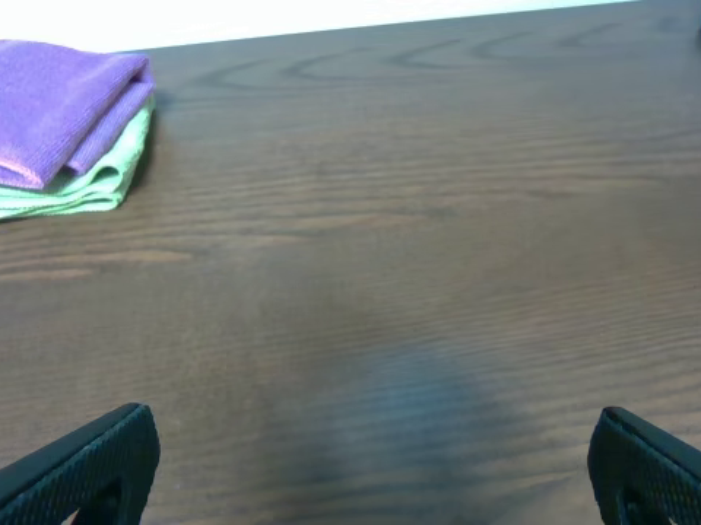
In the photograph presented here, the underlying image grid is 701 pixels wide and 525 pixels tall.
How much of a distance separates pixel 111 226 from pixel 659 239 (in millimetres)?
375

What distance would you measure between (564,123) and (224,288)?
1.045ft

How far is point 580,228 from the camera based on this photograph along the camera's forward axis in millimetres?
317

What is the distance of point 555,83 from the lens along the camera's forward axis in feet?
1.50

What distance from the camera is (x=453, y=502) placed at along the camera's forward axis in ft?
0.67

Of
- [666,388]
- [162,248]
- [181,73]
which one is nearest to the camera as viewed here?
[666,388]

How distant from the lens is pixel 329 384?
0.25 m

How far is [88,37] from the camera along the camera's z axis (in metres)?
0.54

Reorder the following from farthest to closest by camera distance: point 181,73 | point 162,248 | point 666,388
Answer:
point 181,73 > point 162,248 > point 666,388

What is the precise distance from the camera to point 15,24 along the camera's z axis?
525 mm

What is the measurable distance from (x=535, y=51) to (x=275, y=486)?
499mm

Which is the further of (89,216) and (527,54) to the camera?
(527,54)

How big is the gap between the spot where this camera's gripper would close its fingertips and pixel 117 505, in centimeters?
4.6

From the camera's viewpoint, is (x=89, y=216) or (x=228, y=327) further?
(x=89, y=216)

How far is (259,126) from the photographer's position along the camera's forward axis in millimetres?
420

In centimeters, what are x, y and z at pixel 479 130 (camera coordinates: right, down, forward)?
(11.1, -11.4, 40.4)

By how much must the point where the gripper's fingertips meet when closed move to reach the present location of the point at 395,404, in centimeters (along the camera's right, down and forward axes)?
(1.9, 3.7, 14.2)

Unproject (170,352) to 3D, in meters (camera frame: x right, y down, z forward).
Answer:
(-0.099, 0.049, 0.264)

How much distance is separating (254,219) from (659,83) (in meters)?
0.41

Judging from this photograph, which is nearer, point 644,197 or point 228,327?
point 228,327

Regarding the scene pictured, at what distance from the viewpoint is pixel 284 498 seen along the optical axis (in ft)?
0.69

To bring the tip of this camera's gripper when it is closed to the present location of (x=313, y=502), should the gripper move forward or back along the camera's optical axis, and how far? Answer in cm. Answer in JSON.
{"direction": "forward", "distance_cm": 11.3}

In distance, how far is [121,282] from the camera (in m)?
0.30

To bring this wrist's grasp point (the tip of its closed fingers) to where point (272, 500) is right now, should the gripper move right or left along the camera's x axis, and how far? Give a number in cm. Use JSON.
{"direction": "left", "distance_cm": 3.7}

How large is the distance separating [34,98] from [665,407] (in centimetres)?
44.5

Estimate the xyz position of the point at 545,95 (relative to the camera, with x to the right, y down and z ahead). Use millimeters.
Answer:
(185, -159, 441)

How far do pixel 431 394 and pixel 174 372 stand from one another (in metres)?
0.14
